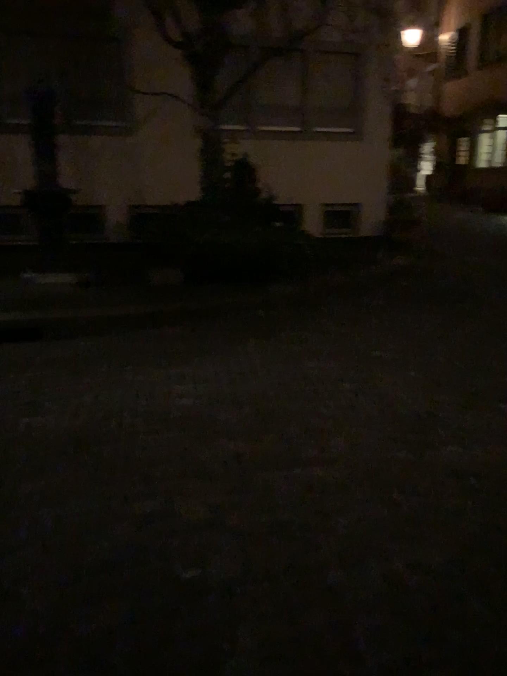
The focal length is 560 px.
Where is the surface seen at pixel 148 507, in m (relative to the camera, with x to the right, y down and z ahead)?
(-0.43, 0.73, 2.31)

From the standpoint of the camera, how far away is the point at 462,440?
291 cm

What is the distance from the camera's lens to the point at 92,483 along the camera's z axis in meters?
2.47

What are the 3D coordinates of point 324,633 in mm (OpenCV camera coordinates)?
(218, 912, 1688)

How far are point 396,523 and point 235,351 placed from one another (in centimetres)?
230

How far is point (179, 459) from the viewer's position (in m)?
2.69

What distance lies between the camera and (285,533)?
7.06 ft

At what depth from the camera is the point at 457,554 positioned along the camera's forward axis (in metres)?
2.04

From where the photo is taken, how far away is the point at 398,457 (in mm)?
2742

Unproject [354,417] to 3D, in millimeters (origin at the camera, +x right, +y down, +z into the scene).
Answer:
(574, 490, 3176)

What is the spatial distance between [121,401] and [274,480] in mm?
1253

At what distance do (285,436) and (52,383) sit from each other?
1.65 meters

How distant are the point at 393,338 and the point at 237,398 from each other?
5.86ft

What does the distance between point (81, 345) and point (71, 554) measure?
264 centimetres

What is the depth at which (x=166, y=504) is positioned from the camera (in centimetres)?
233

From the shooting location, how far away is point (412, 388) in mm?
3590

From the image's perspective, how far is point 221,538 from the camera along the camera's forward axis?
211 centimetres
